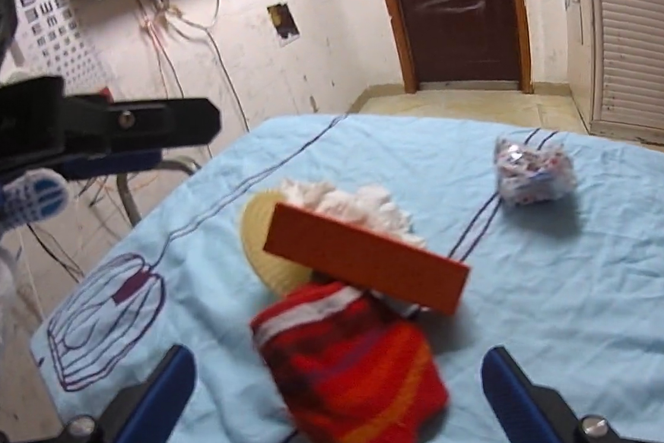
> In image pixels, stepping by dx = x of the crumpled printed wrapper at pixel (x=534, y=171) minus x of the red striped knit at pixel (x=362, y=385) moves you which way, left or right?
right
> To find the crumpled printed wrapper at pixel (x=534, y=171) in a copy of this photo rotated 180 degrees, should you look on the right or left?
left
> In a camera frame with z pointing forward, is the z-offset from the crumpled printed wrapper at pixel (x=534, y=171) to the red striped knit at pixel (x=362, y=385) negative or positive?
negative
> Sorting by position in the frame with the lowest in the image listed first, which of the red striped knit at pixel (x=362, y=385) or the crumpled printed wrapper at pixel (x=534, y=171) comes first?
the red striped knit
